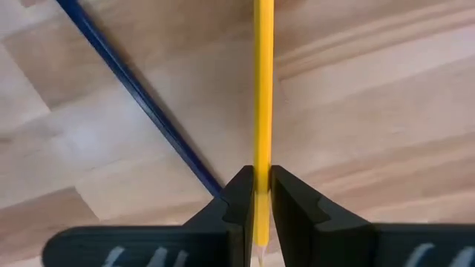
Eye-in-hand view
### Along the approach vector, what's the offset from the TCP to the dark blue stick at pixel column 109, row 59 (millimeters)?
22 mm

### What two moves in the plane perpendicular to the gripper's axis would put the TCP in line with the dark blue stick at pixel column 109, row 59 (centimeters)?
7.3 cm to the left, then 4.9 cm up

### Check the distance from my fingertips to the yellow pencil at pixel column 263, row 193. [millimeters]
9 mm

